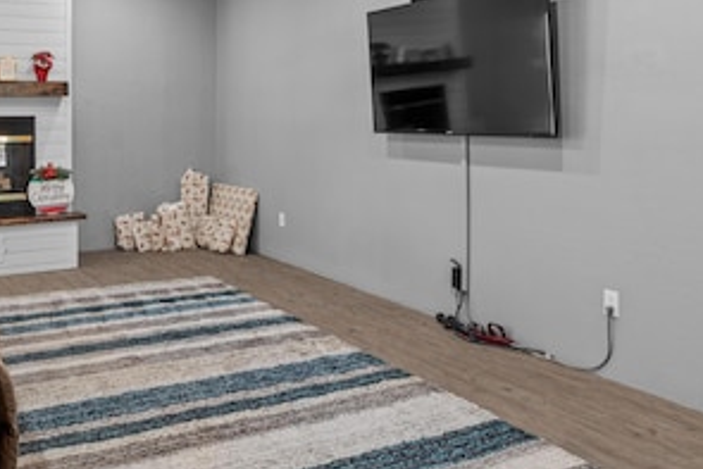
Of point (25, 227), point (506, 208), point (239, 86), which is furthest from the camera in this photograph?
point (239, 86)

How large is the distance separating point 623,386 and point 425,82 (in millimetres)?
1858

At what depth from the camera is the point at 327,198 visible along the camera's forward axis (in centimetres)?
546

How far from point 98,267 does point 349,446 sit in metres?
3.48

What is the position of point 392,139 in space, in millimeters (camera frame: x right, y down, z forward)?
(243, -655, 4786)

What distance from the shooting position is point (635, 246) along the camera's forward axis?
3.49m

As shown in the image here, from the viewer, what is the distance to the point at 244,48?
631 cm

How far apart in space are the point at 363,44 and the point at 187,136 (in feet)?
8.32

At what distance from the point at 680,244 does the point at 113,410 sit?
2504mm

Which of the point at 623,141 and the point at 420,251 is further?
the point at 420,251

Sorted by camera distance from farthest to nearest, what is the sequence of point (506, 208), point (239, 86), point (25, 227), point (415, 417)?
point (239, 86), point (25, 227), point (506, 208), point (415, 417)

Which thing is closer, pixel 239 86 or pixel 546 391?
pixel 546 391

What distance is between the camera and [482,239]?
4204 mm

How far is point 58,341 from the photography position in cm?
368

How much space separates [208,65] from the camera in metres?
6.72

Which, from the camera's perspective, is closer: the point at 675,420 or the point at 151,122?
the point at 675,420

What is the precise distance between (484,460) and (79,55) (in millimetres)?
5024

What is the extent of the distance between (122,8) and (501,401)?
4873 millimetres

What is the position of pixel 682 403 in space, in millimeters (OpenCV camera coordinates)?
(1350, 683, 3404)

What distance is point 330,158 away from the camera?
5.39 meters

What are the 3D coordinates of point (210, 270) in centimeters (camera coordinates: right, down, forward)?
(-115, 28, 558)

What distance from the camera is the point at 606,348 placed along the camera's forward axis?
3.68 metres

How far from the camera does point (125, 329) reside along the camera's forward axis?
394cm
